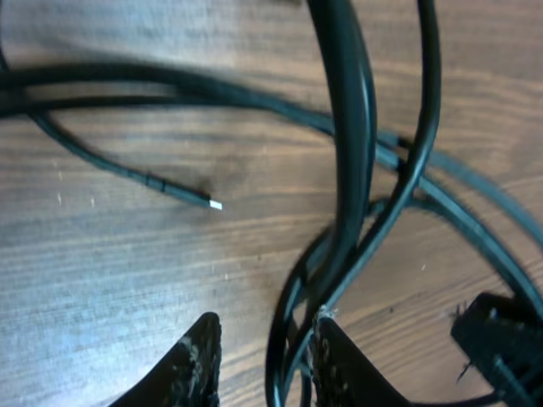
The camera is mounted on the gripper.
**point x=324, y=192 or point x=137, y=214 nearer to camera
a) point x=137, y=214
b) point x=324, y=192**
a) point x=137, y=214

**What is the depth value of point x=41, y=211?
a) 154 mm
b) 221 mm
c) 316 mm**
a) 154 mm

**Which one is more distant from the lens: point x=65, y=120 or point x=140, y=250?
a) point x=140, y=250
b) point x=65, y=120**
a) point x=140, y=250

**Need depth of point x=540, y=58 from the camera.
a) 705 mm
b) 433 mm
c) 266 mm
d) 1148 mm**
c) 266 mm

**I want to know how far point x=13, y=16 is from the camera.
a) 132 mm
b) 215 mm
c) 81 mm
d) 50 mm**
a) 132 mm

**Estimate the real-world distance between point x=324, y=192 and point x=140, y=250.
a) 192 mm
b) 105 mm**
b) 105 mm

